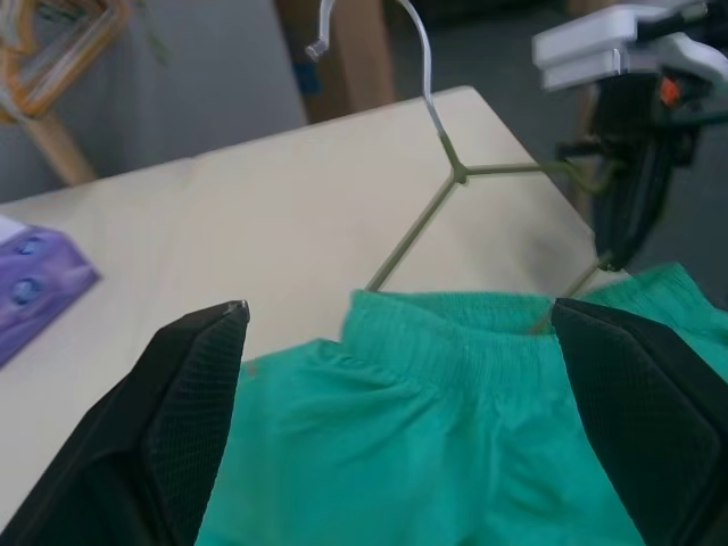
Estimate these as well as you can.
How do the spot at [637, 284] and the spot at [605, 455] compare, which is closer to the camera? the spot at [605, 455]
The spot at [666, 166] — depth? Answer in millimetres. 230 millimetres
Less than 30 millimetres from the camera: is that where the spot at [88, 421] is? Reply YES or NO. NO
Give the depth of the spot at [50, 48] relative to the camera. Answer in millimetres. 554 millimetres
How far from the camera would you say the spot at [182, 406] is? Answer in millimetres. 68 millimetres
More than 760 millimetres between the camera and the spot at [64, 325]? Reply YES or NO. NO
